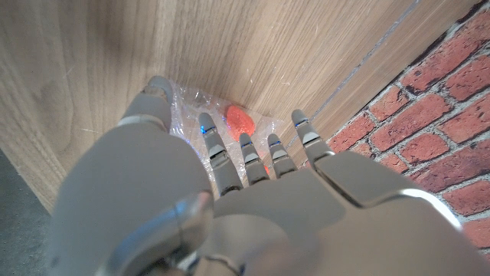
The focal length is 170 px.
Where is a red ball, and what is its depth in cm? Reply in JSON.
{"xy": [239, 119], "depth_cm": 22.7}
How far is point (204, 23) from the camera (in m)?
0.143
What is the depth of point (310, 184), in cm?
6.8
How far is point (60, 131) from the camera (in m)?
0.152
